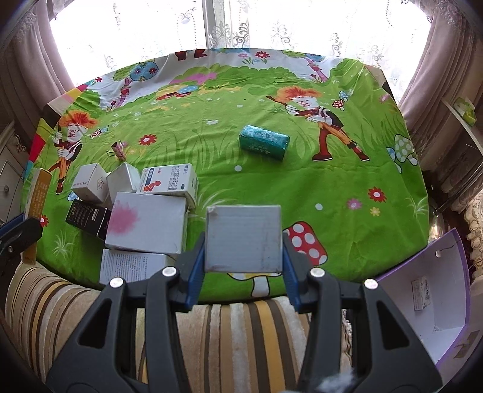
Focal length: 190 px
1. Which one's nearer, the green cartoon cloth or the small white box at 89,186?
small white box
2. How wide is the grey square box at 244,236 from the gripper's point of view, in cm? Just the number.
4.3
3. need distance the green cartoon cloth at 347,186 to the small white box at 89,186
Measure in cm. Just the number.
34.9
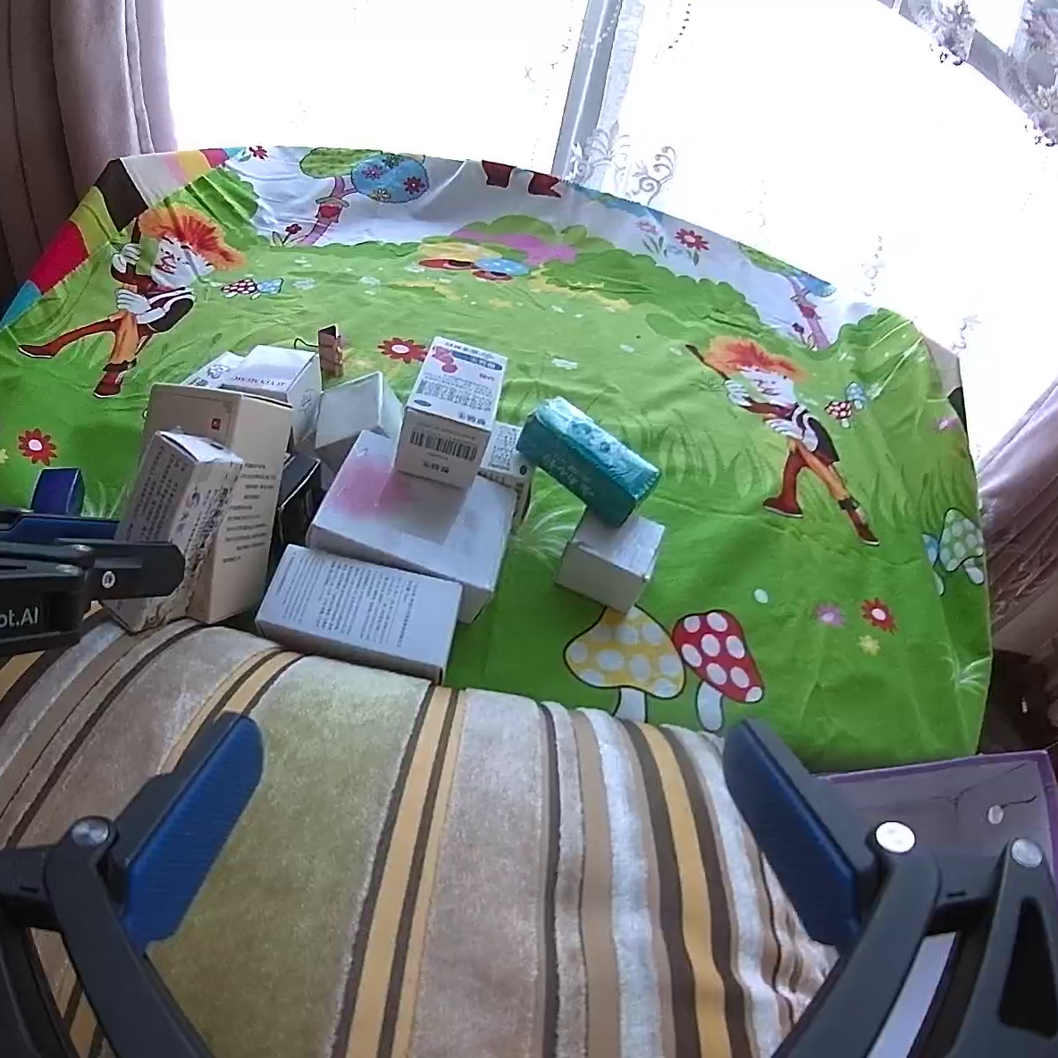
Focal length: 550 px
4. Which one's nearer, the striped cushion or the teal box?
striped cushion
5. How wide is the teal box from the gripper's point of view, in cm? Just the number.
3.5
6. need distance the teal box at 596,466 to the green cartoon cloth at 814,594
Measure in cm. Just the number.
18.4
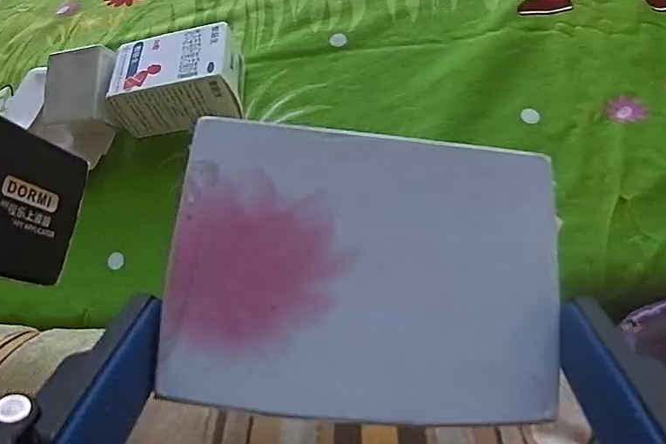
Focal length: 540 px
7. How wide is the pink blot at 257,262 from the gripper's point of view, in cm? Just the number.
3.6
